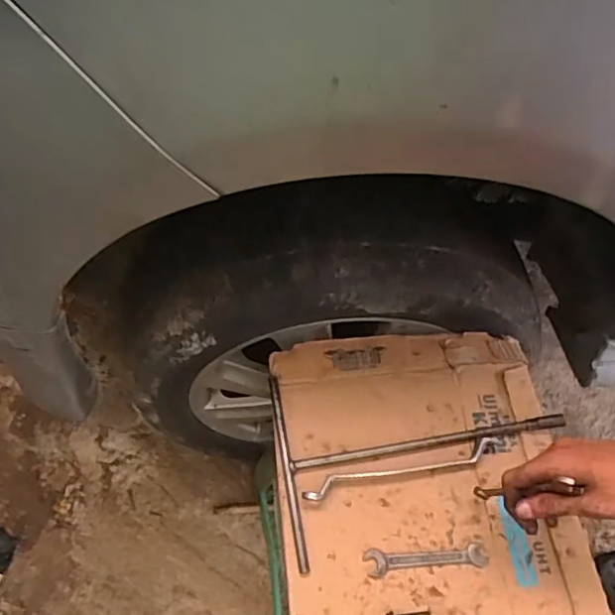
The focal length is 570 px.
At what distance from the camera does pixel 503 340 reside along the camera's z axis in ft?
2.160

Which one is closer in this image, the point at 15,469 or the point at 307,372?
the point at 307,372

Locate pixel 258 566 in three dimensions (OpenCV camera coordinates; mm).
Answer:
(-83, 440, 961)

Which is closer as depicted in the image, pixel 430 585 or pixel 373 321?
pixel 430 585

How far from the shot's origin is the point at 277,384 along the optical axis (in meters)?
0.614

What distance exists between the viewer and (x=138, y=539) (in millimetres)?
947

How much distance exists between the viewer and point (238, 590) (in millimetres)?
940

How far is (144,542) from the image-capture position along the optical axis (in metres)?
0.946

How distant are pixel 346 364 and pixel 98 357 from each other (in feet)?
2.062

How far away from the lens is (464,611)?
0.519 metres

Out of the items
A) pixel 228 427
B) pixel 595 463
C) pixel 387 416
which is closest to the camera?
pixel 595 463

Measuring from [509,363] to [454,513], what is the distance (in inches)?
7.11

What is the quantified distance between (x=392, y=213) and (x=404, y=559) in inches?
13.60

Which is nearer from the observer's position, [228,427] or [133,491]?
[228,427]

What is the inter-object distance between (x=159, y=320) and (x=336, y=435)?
233mm

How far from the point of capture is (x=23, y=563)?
910 millimetres

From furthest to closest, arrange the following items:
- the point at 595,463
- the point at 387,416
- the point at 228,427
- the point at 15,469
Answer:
the point at 15,469 > the point at 228,427 > the point at 387,416 > the point at 595,463

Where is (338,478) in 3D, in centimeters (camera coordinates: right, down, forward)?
(3.1, 17.0, 56.2)

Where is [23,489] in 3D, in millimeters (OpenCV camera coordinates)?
(-482, 309, 962)

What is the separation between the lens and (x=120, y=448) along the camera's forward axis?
101.9cm

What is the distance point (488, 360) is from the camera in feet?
2.093

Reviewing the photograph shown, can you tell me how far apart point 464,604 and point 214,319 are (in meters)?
0.366

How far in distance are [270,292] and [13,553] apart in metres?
0.689
